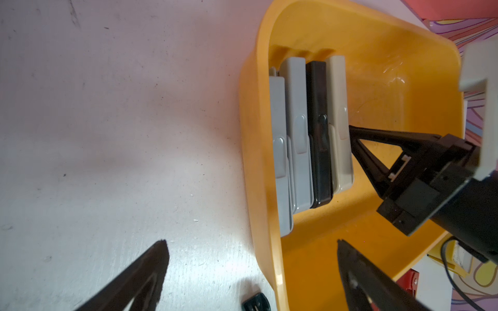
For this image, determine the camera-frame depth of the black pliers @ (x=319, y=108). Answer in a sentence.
From where the picture was taken, the black pliers @ (x=319, y=108) is about 17.1 cm away.
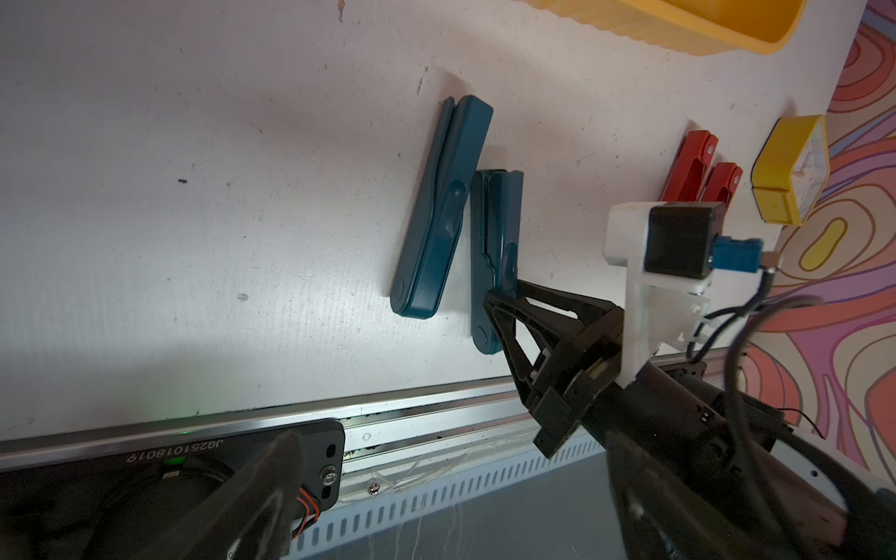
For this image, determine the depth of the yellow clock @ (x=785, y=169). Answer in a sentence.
From where the picture was taken, the yellow clock @ (x=785, y=169) is about 42.4 cm away.
